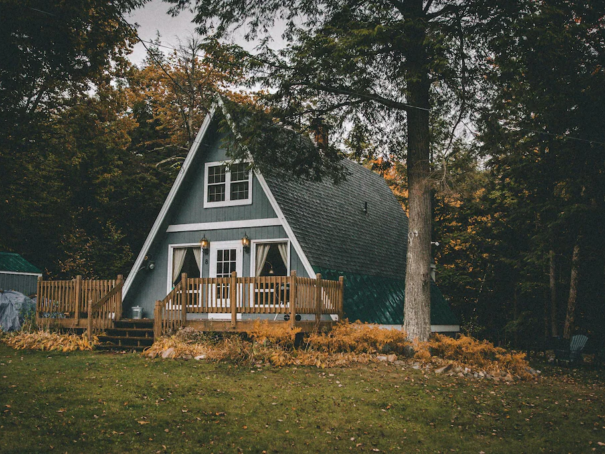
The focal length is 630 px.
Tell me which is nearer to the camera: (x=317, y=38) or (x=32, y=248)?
(x=317, y=38)

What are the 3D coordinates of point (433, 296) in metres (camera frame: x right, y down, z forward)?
(4.73, 2.49, 22.83)

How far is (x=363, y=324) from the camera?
1607cm

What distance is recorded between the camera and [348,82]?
16.1 m

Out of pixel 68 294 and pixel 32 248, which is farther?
pixel 32 248

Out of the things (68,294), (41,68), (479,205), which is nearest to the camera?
(68,294)

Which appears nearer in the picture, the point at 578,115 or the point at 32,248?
the point at 578,115

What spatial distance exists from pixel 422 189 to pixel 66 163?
1872cm

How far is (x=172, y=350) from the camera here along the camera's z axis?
14102mm

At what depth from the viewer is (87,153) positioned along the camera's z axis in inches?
1169

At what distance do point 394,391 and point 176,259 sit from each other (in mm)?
10035

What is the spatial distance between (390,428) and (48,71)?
20.0 meters

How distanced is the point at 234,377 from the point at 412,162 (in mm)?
7407

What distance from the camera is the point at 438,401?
10.8 meters

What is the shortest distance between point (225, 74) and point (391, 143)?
15.2 metres

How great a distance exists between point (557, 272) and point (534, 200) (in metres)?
4.11

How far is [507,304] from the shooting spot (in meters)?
27.0

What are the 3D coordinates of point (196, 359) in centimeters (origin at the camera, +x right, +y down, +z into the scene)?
(-231, 288, 1369)

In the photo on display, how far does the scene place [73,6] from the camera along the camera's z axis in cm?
2044

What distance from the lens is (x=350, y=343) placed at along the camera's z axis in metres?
14.3

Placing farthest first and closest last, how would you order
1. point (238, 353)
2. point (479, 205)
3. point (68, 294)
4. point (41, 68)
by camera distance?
point (479, 205) → point (41, 68) → point (68, 294) → point (238, 353)

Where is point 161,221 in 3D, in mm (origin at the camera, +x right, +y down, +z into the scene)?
(-4287, -161, 19017)

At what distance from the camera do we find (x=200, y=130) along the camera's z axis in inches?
734
